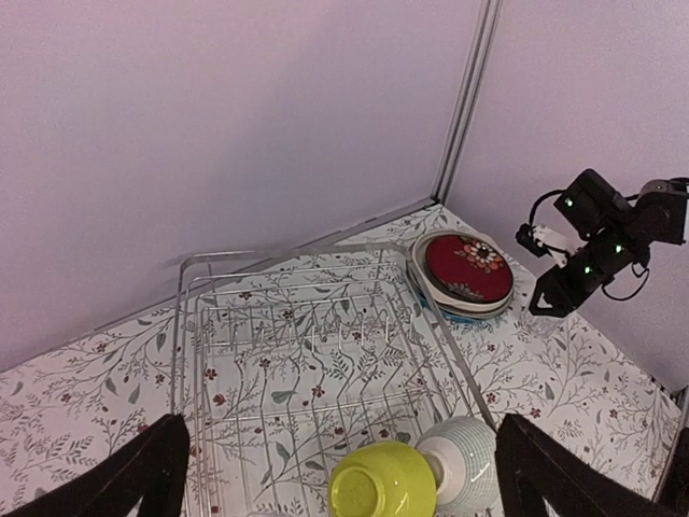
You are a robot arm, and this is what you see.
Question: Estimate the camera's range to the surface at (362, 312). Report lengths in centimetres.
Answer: Looks like 55.7 centimetres.

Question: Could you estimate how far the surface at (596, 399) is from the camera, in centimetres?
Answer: Somewhere near 46.3 centimetres.

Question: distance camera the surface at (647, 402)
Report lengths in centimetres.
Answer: About 45.5 centimetres.

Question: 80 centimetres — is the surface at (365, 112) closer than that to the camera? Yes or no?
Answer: yes

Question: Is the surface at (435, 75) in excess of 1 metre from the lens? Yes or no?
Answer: no

